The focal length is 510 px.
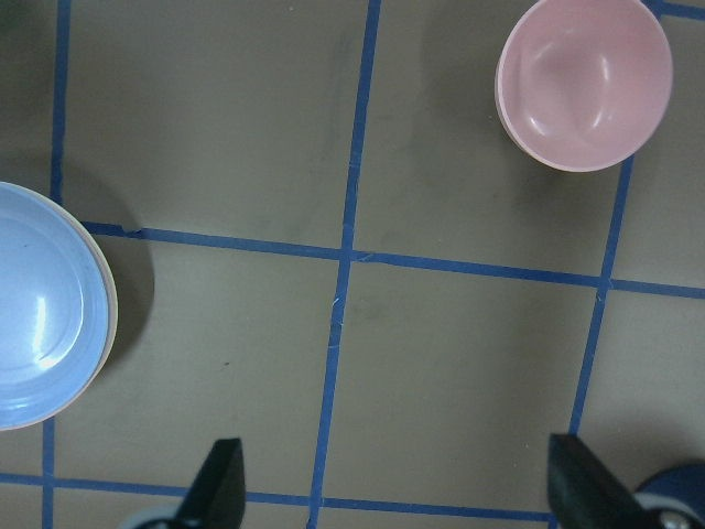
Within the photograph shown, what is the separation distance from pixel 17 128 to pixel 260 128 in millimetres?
198

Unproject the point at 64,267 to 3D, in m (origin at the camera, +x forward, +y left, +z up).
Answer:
(0.423, 0.245, -0.005)

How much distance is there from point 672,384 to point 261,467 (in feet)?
1.317

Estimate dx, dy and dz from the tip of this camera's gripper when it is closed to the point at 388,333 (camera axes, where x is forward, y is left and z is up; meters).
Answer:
(0.303, -0.016, -0.006)

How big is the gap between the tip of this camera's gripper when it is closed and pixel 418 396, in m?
0.323

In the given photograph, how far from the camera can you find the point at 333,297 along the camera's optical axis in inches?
17.89

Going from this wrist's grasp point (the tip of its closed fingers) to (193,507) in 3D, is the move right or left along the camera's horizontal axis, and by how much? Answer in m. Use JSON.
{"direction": "left", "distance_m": 0.047}

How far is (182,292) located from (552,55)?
37.4cm

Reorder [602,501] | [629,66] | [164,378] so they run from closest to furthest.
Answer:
1. [602,501]
2. [629,66]
3. [164,378]

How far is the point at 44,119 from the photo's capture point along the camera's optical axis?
415 millimetres

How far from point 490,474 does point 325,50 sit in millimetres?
417

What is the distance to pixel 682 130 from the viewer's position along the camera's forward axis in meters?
0.450

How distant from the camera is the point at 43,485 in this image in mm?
467

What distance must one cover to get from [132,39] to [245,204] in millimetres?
158

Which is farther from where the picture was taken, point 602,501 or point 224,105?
point 224,105

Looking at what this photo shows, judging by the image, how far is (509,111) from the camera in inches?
15.95

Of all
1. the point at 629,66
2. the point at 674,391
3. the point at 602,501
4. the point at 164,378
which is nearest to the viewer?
the point at 602,501

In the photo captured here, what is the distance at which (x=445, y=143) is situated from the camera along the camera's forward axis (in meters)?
0.439

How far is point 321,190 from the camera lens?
0.439 meters

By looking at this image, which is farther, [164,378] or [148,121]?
[164,378]

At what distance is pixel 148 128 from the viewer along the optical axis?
1.383ft

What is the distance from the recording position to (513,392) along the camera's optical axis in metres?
0.479

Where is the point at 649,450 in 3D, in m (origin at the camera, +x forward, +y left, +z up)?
(0.500, -0.286, -0.187)

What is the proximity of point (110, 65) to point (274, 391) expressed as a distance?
30.9 centimetres

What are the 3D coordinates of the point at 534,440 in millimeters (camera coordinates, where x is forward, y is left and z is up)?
(489, -169, -172)

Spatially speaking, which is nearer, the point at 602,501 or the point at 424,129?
the point at 602,501

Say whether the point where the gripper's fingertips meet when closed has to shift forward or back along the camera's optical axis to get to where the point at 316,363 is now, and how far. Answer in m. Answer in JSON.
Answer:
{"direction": "forward", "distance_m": 0.304}
